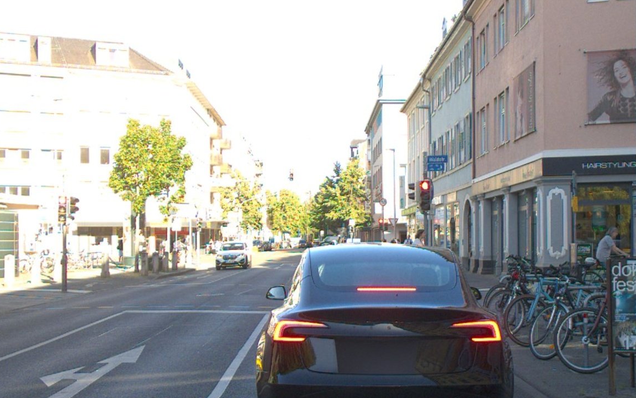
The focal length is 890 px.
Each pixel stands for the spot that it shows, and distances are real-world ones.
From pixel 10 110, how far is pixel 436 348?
8016 cm

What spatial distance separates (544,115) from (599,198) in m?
6.29

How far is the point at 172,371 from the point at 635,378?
5163 millimetres

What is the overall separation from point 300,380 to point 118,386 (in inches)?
161

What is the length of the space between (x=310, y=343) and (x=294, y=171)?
59300mm

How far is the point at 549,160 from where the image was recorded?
27.2 metres

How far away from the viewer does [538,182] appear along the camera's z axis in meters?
28.0

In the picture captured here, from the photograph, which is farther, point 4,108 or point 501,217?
point 4,108

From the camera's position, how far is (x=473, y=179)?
3942 centimetres

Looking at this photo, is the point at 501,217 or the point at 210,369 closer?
the point at 210,369

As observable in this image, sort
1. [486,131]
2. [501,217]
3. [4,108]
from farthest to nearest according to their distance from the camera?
1. [4,108]
2. [486,131]
3. [501,217]

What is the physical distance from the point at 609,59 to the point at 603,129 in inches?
79.3

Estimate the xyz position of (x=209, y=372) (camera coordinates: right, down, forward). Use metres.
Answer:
(-1.24, 1.89, 10.16)

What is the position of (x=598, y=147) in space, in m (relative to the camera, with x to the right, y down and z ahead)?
(8.44, -1.47, 26.55)

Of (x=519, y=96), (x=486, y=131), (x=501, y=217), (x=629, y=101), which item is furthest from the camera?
(x=486, y=131)

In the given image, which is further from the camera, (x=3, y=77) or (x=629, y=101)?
(x=3, y=77)

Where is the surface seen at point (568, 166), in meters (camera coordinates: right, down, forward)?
(7.64, -0.93, 26.93)

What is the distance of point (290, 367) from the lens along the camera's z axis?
19.3 ft

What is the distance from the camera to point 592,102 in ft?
88.1

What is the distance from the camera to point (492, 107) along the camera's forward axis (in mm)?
35755

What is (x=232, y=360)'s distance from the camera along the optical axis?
1118 cm

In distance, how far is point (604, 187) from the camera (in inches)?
1064

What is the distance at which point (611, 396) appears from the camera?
8.27 m
